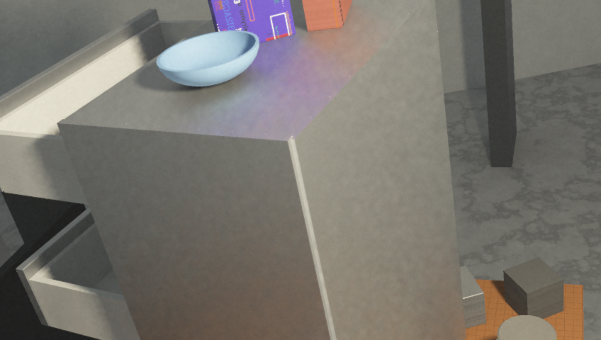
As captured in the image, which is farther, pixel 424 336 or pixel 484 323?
pixel 484 323

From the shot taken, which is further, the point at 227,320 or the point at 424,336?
the point at 424,336

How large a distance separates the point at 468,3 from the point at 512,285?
2.407 meters

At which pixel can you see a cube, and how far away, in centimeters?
[534, 289], 100.4 centimeters

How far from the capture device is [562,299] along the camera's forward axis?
3.375ft

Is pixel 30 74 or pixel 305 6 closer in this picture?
pixel 305 6

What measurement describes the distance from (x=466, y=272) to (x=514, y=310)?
0.286 feet

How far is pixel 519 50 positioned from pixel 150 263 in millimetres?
2955

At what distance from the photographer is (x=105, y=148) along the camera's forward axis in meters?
0.642

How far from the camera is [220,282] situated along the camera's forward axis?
668mm

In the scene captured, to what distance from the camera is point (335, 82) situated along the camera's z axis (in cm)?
62.1

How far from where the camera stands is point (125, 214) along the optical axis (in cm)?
67.9

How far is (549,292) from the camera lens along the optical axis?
3.325 ft

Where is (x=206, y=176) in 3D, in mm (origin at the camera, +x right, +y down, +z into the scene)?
(-77, 6, 602)

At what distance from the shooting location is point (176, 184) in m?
0.624

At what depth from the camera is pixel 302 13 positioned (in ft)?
2.631

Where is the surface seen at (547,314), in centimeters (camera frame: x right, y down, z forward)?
(34.8, 20.3, 103.1)

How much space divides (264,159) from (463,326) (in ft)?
1.859
